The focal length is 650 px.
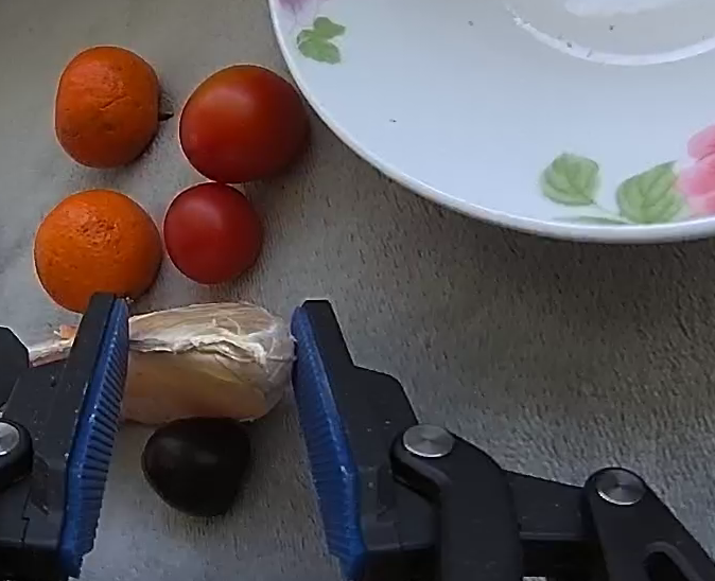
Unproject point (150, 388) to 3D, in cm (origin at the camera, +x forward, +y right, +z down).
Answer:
(13.1, -4.2, 2.1)

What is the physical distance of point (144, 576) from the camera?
14.8 centimetres

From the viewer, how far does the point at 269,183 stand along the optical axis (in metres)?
0.169

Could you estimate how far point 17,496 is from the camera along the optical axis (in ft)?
0.235

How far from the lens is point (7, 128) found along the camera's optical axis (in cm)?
25.7

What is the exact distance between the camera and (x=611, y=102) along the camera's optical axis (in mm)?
116

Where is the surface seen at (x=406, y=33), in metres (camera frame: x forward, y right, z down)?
(0.138, 0.013, -0.056)

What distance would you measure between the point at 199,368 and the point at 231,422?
28 millimetres

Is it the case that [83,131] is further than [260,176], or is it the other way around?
[83,131]

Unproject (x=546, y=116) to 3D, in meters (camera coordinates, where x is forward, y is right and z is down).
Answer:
(0.118, 0.037, -0.031)

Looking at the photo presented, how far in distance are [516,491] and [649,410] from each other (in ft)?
0.124

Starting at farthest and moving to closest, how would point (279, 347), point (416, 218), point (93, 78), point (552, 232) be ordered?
point (93, 78) → point (416, 218) → point (279, 347) → point (552, 232)

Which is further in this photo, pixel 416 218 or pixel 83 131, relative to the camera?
pixel 83 131

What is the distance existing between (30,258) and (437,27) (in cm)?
16.7

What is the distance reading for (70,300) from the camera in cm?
16.8

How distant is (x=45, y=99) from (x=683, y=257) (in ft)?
0.816

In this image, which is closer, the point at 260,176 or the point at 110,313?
the point at 110,313

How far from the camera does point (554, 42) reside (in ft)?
0.434

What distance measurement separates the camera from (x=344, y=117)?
0.402 feet

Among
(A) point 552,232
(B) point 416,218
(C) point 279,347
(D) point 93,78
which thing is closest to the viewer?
(A) point 552,232

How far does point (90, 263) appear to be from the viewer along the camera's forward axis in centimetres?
16.2

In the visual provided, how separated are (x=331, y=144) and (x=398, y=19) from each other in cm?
3.7

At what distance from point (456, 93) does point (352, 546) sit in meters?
0.088
